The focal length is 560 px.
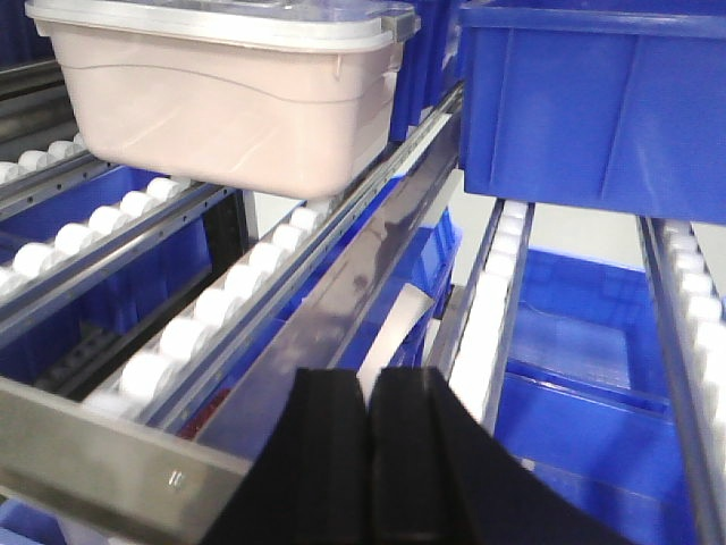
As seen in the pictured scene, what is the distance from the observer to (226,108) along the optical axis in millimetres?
459

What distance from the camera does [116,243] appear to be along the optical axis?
1.502ft

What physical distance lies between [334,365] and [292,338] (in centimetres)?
2.9

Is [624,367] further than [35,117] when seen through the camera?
Yes

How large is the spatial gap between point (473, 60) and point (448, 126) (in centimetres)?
15.7

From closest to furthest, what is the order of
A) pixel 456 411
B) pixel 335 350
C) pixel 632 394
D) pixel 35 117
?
pixel 456 411, pixel 335 350, pixel 35 117, pixel 632 394

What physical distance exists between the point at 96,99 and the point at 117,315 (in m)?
0.60

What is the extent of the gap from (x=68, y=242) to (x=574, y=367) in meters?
0.98

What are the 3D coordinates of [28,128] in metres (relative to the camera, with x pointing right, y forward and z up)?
(-0.390, 0.666, 0.147)

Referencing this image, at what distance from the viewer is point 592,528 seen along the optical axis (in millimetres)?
67

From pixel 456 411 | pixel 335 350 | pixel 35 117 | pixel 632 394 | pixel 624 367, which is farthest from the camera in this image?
pixel 624 367

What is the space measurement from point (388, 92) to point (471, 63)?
0.263 feet

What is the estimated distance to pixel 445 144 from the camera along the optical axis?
59.7cm

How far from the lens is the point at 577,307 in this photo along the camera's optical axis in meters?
1.26

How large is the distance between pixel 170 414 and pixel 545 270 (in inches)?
42.29

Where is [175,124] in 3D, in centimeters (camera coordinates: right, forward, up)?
(-16.0, 48.3, 11.1)

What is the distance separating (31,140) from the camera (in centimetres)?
66.2

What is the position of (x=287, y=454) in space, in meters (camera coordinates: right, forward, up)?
(-0.011, 0.085, -0.030)

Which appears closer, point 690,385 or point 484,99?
point 690,385

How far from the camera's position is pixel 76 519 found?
285mm

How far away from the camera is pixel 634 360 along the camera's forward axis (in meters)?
1.13

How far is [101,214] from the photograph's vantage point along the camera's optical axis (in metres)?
0.47
